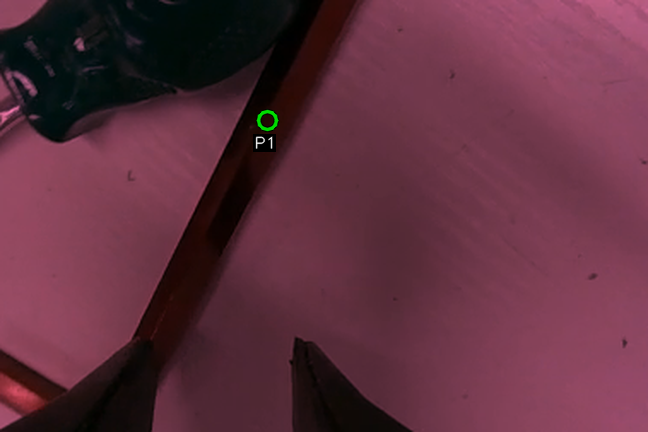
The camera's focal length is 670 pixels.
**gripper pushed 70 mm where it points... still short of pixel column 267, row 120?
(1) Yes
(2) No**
2

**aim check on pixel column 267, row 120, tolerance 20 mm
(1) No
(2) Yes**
1

